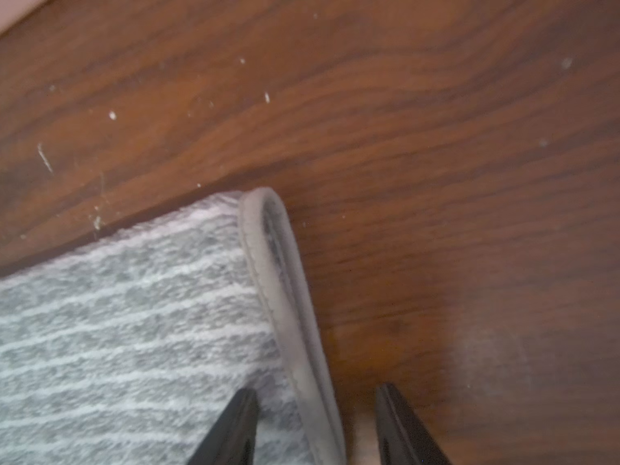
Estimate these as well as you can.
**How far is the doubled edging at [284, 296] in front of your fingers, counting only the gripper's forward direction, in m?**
0.009

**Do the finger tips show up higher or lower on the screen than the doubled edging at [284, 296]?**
Lower

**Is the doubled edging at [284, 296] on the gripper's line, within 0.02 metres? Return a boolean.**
False

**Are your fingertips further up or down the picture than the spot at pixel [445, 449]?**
Up

